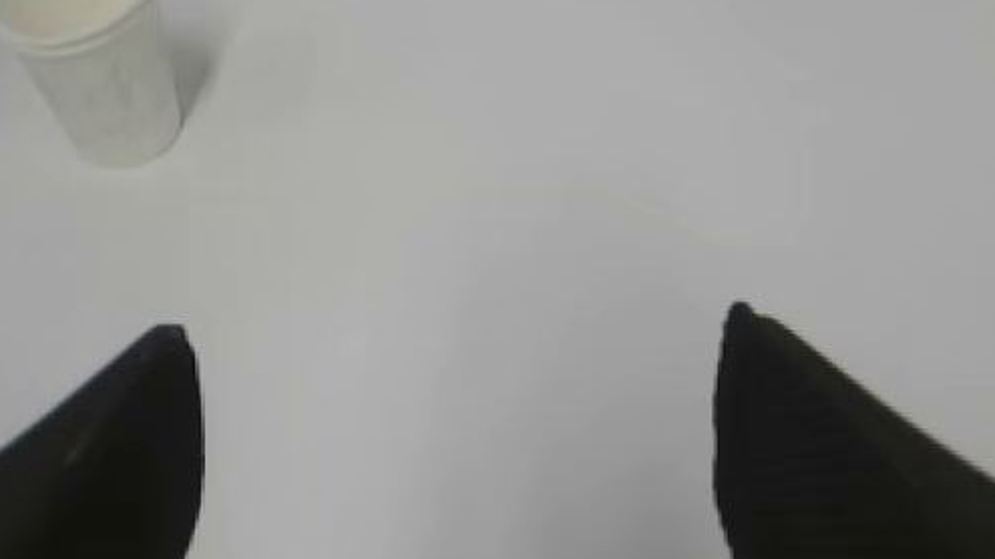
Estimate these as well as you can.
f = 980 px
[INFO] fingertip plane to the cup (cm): 31.5
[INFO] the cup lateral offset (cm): 15.2 left
